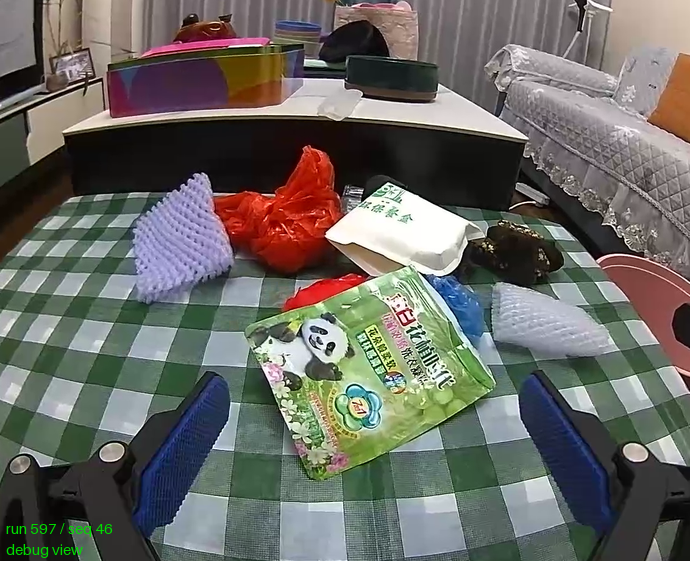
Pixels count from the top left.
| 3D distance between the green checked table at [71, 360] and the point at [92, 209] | 267 mm. |
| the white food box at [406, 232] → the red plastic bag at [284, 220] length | 99 mm. |
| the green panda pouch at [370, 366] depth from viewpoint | 215 mm. |
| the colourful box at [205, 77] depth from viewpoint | 373 mm. |
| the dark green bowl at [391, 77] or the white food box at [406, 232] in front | The white food box. |
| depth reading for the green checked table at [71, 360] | 217 mm. |
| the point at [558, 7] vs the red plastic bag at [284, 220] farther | The point at [558, 7]. |
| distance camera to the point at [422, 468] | 180 mm. |
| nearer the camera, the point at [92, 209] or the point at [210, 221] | The point at [210, 221]. |
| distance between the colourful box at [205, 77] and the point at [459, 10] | 2045 mm. |
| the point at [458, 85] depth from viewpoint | 1981 mm. |
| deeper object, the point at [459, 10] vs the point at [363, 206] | The point at [459, 10]. |
